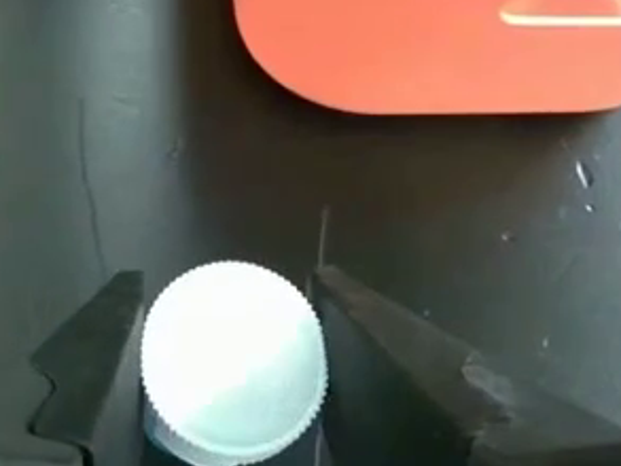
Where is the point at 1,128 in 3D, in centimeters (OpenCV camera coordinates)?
(-7.6, -2.6, 15.7)

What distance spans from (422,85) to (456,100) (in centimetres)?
1.4

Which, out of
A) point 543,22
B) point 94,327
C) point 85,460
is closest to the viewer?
point 85,460

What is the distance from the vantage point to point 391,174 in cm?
18.2

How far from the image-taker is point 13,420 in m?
0.06

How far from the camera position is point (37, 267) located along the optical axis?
0.15 meters

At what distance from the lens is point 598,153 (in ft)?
0.66

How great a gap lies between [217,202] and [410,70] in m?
0.05

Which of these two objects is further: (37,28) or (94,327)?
(37,28)

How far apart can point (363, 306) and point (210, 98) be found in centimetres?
10.1

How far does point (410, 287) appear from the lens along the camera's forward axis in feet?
0.56

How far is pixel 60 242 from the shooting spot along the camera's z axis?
152 millimetres

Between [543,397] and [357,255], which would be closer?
[543,397]

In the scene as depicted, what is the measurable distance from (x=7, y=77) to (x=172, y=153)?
0.05 m

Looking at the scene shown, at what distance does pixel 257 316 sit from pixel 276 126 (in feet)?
0.31

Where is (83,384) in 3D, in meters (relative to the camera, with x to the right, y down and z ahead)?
(-0.023, 0.015, 0.067)

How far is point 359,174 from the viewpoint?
0.590ft

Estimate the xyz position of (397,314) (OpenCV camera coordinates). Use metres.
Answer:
(0.010, 0.010, 0.090)

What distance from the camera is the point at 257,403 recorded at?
90 mm

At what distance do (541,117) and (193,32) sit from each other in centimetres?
9.8

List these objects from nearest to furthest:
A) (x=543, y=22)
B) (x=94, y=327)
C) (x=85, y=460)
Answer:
1. (x=85, y=460)
2. (x=94, y=327)
3. (x=543, y=22)

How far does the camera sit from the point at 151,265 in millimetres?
156

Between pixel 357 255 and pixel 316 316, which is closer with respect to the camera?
pixel 316 316
